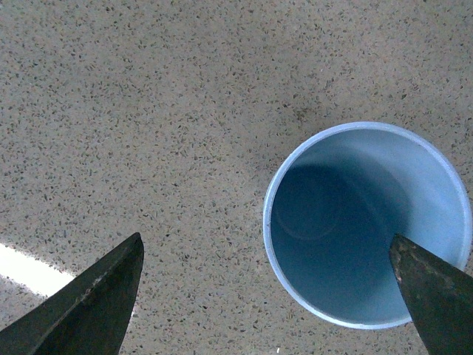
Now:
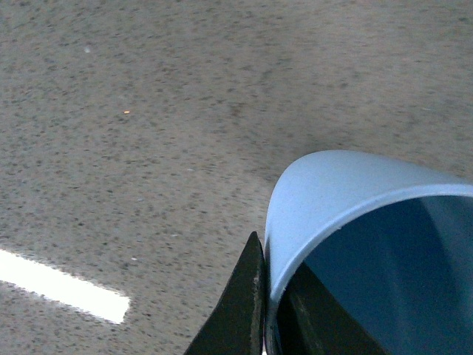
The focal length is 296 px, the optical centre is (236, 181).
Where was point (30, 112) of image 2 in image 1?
[106, 106]
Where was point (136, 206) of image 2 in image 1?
[199, 201]
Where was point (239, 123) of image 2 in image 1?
[302, 126]
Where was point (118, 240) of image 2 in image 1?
[180, 233]
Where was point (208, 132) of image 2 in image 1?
[273, 134]
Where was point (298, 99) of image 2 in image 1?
[360, 107]
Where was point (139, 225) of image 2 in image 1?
[201, 219]
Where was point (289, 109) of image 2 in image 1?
[350, 116]
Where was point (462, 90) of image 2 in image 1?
out of view
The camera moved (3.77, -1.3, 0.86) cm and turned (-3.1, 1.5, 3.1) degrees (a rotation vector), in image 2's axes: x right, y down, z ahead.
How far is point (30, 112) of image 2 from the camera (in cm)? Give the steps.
Match in image 1: (106, 106)
Lens distortion: small
Corrected for the turn = (106, 106) rotated by (3.1, -1.5, -3.1) degrees = (90, 95)
Parallax in x = 90 - 30 = 60 px
Pixels from centre = 90 - 236 = -146 px
Depth = (focal length * move right - pixels from centre * move ahead) / parallax = (296 * 3.77 - (-146) * 0.86) / 60 = (1115.92 - (-125.56)) / 60 = 1241.48 / 60 = 20.7 cm
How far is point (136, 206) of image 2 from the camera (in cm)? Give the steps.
Match in image 1: (199, 201)
Lens distortion: small
Corrected for the turn = (199, 201) rotated by (3.1, -1.5, -3.1) degrees = (192, 187)
Parallax in x = 192 - 136 = 56 px
Pixels from centre = 192 - 236 = -44 px
Depth = (focal length * move right - pixels from centre * move ahead) / parallax = (296 * 3.77 - (-44) * 0.86) / 56 = (1115.92 - (-37.84)) / 56 = 1153.76 / 56 = 20.6 cm
